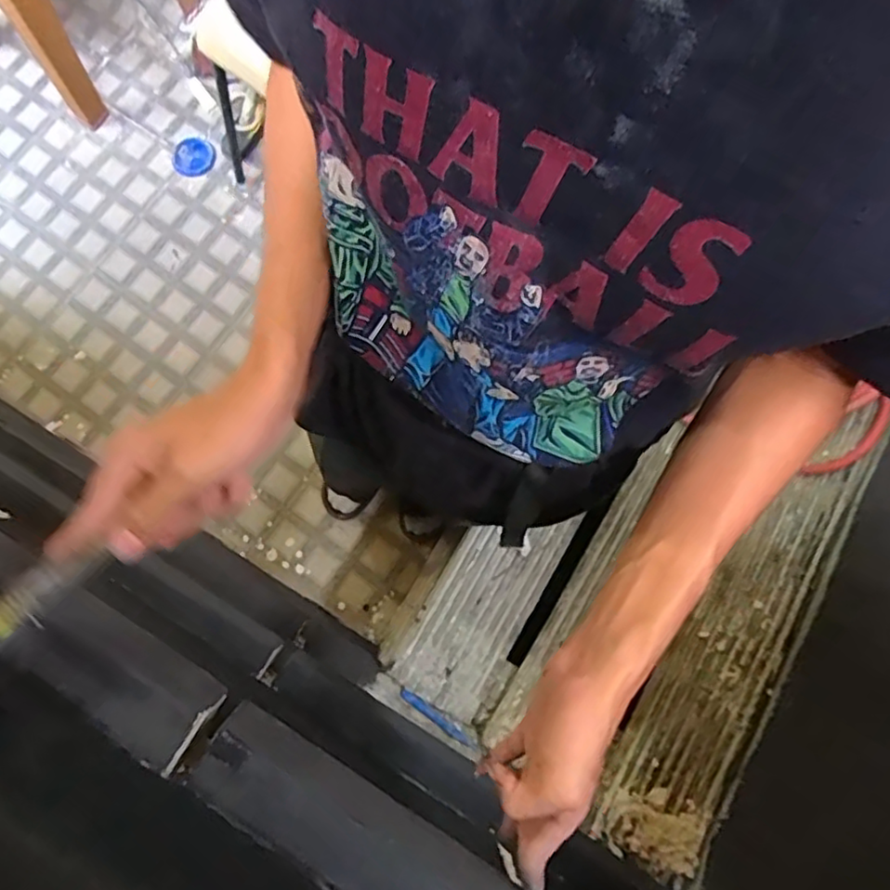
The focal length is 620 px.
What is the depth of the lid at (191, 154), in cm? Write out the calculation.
Edge pixels: (172, 157), (216, 157)
Physical span ≈ 12.0 cm
Apparent span = 216 − 172 = 44 px
Distance from the camera = focal length × physical span ÷ apparent span = 620 × 12.0 ÷ 44 = 169.1 cm
